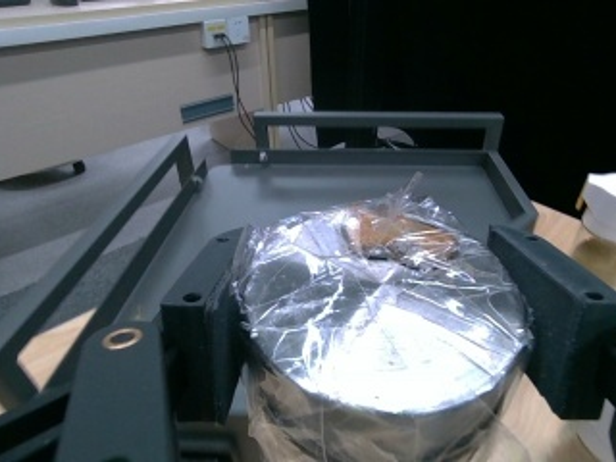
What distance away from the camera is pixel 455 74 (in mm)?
1284

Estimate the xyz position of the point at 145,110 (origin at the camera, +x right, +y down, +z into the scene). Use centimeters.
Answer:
(-56.1, -41.7, 147.5)

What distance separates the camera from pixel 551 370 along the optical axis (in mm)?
78

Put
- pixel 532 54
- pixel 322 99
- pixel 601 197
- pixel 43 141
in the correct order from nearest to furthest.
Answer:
pixel 601 197 < pixel 532 54 < pixel 43 141 < pixel 322 99

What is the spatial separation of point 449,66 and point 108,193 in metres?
1.540

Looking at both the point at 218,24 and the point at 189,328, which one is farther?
the point at 218,24

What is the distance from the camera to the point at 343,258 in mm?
92

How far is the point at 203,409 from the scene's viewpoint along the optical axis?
0.078 m

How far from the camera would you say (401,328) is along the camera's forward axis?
76 millimetres

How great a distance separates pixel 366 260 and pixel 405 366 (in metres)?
0.027

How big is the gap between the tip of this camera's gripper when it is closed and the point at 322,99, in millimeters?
1615

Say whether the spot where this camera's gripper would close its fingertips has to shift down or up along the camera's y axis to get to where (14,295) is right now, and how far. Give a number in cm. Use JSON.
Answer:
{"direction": "down", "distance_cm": 20.0}

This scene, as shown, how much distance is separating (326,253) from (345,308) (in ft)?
0.056

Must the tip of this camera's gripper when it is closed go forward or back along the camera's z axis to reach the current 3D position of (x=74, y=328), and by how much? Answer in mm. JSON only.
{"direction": "forward", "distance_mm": 313}

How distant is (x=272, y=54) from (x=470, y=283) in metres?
1.760

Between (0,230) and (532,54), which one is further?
(0,230)

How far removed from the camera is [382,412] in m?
0.065

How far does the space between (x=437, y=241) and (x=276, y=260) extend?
39mm

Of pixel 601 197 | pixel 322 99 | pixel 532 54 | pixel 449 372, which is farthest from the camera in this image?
pixel 322 99

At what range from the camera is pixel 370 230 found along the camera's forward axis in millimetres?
106

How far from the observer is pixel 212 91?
160.8cm

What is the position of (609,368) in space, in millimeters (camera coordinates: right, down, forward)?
(53, 24, 70)

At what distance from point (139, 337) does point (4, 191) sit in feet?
7.555

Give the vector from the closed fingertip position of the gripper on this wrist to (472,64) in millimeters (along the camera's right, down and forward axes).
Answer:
(474, -503, 1103)

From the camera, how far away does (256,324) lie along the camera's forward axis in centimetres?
8.0

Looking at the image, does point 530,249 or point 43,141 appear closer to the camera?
point 530,249

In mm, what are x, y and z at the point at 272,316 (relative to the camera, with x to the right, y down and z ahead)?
(-7, 17, 82)
